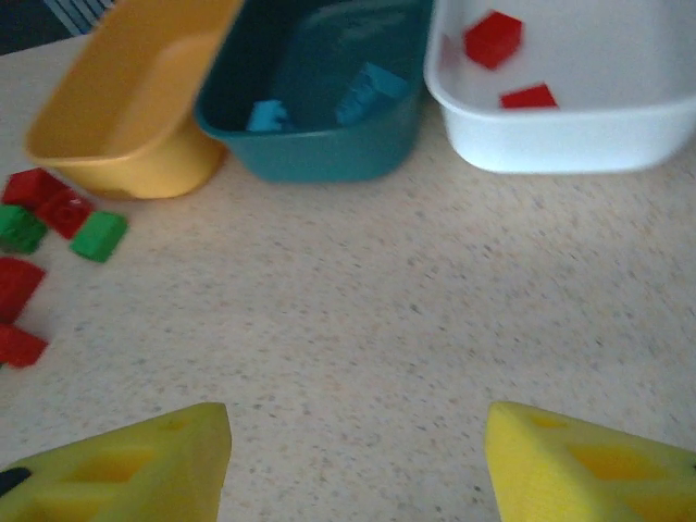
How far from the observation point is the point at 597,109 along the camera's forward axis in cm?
21.0

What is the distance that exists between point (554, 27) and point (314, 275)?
0.27 metres

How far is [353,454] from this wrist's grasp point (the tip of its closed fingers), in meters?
0.15

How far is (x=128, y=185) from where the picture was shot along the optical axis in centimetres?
33.7

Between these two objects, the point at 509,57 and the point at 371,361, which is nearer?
the point at 371,361

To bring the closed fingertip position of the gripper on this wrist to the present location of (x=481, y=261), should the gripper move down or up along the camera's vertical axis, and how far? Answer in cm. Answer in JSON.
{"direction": "up", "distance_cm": 3.7}

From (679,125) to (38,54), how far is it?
2.376 ft

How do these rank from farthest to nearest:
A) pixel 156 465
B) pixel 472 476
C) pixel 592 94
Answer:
pixel 592 94
pixel 472 476
pixel 156 465

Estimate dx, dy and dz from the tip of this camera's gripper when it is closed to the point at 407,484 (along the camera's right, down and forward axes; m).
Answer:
(0.028, 0.075, 0.120)

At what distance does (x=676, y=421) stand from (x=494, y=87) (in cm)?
24.3

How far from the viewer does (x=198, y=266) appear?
31.8 centimetres

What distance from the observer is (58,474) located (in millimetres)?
62

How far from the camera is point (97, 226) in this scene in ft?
1.14

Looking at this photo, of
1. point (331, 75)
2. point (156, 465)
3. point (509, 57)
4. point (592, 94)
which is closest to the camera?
point (156, 465)

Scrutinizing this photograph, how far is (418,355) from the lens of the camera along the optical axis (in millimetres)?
242

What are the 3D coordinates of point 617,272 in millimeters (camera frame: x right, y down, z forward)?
(148, 4, 234)

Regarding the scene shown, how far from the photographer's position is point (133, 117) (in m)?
0.43

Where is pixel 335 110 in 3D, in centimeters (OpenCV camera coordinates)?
(-1.2, -12.9, 35.3)

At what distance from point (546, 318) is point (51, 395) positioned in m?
0.33

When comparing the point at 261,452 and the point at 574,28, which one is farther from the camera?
the point at 574,28

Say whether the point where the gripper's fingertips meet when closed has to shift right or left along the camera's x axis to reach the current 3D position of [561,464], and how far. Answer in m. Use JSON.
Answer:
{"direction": "right", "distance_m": 0.030}

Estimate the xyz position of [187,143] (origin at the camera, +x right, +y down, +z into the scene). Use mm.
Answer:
(-121, -91, 316)

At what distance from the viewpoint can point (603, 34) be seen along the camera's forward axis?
1.031ft

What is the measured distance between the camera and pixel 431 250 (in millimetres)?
271

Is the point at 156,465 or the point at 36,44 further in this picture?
the point at 36,44

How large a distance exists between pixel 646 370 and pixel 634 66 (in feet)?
0.70

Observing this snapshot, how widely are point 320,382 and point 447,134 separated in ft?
0.65
